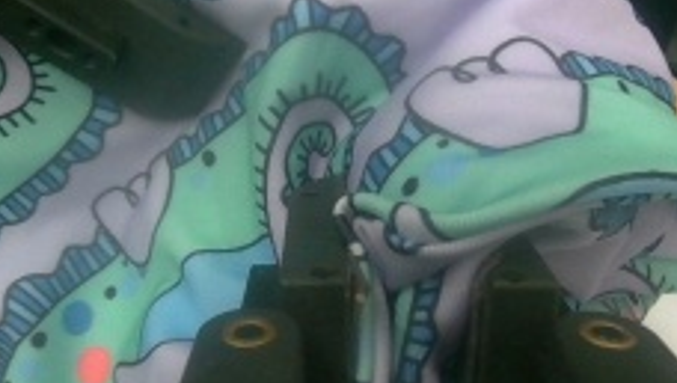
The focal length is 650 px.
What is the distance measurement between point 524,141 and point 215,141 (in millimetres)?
46

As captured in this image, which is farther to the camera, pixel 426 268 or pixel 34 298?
pixel 34 298

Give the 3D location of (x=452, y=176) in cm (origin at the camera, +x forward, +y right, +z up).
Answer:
(8.2, 1.4, 0.2)

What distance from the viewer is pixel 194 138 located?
102 mm

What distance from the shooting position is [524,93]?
8.4 centimetres

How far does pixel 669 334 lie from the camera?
1.011ft

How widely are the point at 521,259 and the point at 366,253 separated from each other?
0.02 m

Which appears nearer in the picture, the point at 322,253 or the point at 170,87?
the point at 322,253

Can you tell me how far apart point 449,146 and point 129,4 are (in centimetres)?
4.9

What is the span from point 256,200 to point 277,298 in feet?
0.08

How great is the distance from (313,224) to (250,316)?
1.7 centimetres

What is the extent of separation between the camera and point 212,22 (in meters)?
0.10

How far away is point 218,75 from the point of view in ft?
0.33

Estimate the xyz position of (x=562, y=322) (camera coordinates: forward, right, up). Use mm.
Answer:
(72, 25, -15)

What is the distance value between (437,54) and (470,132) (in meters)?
0.01

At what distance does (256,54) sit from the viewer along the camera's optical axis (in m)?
0.10

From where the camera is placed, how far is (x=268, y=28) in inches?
3.84

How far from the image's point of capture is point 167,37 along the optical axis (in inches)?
3.73

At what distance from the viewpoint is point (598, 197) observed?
3.03 inches

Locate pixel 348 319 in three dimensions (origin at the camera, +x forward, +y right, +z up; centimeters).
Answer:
(7.4, 0.1, -1.5)
